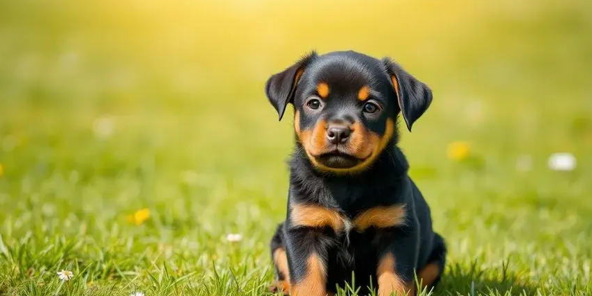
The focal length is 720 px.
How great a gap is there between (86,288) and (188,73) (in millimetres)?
7822

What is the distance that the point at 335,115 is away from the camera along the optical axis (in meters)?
2.93

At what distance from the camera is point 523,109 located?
915 cm

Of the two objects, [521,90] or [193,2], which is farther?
[193,2]

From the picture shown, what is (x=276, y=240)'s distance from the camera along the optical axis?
11.2 feet

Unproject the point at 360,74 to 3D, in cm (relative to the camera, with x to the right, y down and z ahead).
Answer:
(27, -31, 304)

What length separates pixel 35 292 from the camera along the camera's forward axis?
2895mm

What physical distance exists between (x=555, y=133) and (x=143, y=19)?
6.95 metres

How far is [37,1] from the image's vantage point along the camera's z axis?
12.2 m

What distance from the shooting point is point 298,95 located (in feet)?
10.4

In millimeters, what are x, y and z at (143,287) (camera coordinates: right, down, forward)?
(-661, 603, 3118)

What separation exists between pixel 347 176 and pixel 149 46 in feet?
29.2

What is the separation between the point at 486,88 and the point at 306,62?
7.32 m

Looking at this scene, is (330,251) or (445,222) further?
(445,222)

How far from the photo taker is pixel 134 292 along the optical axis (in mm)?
2979

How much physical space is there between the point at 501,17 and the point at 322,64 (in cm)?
963

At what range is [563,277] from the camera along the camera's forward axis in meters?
3.50

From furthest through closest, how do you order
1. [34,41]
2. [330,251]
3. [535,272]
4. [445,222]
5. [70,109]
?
[34,41] → [70,109] → [445,222] → [535,272] → [330,251]

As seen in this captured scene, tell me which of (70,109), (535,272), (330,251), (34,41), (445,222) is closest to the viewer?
(330,251)

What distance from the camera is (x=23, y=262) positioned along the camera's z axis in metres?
3.25

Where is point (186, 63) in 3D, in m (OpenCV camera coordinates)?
(-1.67, -1.29, 10.95)

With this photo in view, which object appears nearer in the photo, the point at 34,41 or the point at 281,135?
the point at 281,135

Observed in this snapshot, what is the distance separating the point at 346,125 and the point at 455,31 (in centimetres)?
948
